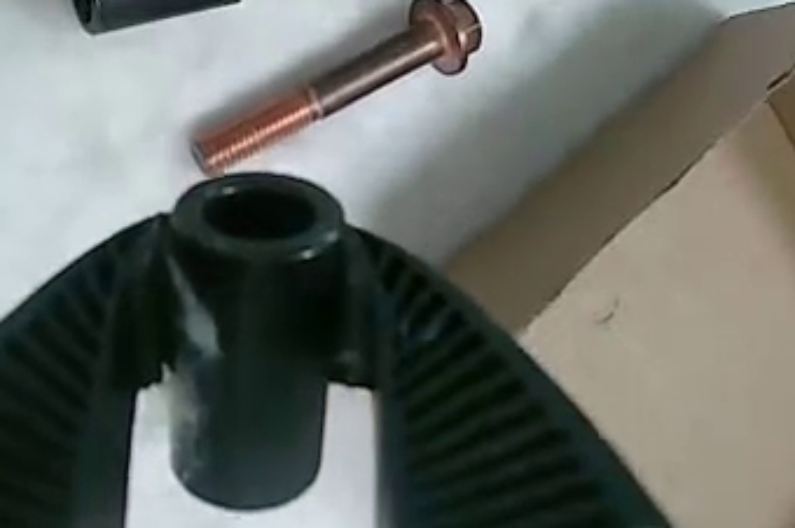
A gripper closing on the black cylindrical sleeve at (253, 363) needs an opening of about 2 cm.
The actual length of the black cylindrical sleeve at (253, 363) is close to 4 cm.
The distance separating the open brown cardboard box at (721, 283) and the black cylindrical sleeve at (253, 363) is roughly 21 cm.
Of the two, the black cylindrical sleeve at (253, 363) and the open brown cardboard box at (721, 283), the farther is the open brown cardboard box.
